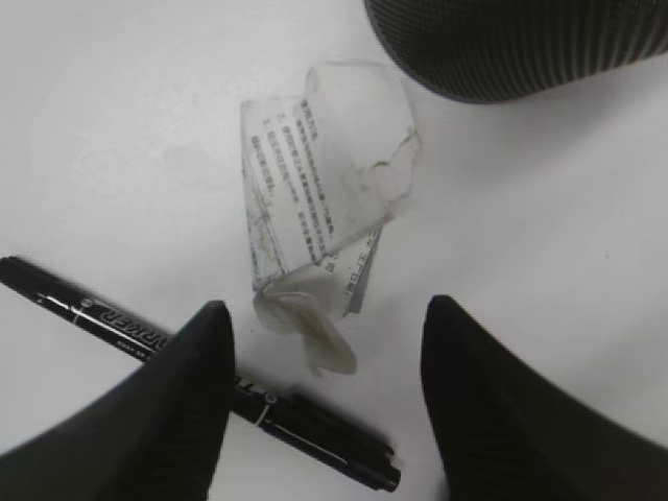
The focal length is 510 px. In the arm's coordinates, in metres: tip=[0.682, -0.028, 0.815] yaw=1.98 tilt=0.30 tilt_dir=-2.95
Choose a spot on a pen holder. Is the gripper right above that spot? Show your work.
Pen holder: pixel (476, 51)
Going straight down, the gripper lands at: (319, 291)
Offset right in the image ~ 0.034 m
Offset up in the image ~ 0.067 m
Image right, in the arm's axes = (cos(yaw), sin(yaw)) = (cos(1.98), sin(1.98)) = (-0.398, 0.917)
Image up, in the arm's axes = (-sin(yaw), cos(yaw)) = (-0.917, -0.398)
Move = offset right * image right + offset up * image up = 0.034 * (-0.398, 0.917) + 0.067 * (-0.917, -0.398) = (-0.075, 0.005) m
New position = tip + move = (0.682, -0.028) + (-0.075, 0.005) = (0.607, -0.023) m
Distance to move = sqrt((-0.075)**2 + 0.005**2) = 0.075 m
Lined up (within 0.02 m)? 0.075 >= 0.02, so no
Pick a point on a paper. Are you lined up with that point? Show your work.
Paper: pixel (316, 219)
Going straight down, the gripper lands at: (319, 291)
Offset right in the image ~ -0.003 m
Offset up in the image ~ 0.026 m
Image right, in the arm's axes = (cos(yaw), sin(yaw)) = (cos(1.98), sin(1.98)) = (-0.398, 0.917)
Image up, in the arm's axes = (-sin(yaw), cos(yaw)) = (-0.917, -0.398)
Move = offset right * image right + offset up * image up = -0.003 * (-0.398, 0.917) + 0.026 * (-0.917, -0.398) = (-0.023, -0.013) m
New position = tip + move = (0.682, -0.028) + (-0.023, -0.013) = (0.659, -0.041) m
Distance to move = sqrt((-0.023)**2 + (-0.013)**2) = 0.026 m
Lined up (within 0.02 m)? 0.026 >= 0.02, so no
